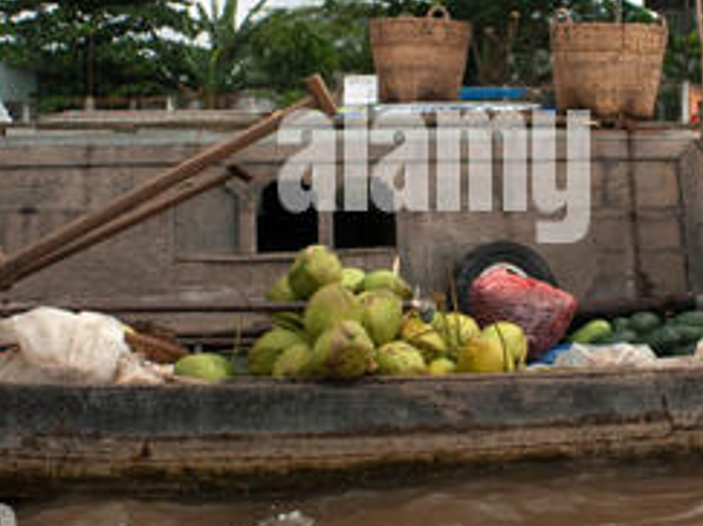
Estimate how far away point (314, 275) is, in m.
4.039
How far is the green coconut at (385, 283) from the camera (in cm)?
413.1
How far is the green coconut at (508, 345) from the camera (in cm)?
424.2
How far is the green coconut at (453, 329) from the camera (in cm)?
423.0
